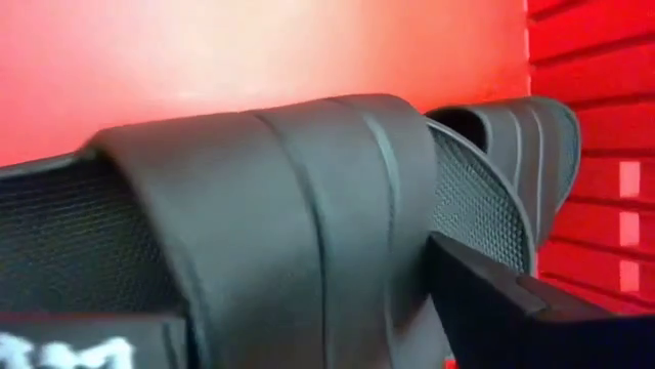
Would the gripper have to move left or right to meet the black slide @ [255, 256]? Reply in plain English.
Measured against the claw, the black slide @ [255, 256] lies left.

